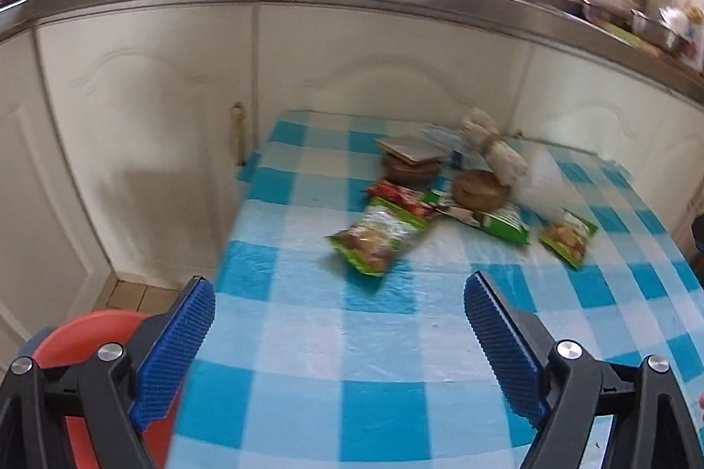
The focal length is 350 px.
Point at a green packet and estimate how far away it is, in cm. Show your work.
Location: (387, 229)
Opposite edges: (360, 215), (398, 252)
Size in the image = √((398 - 360)² + (252 - 215)²) = 53 px
Real size ≈ 4.6 cm
Depth = focal length · real size / size in the image = 350 · 4.6 / 53 = 30.4 cm
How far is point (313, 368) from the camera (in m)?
0.207
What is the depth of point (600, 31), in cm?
39.5
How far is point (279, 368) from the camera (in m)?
0.204
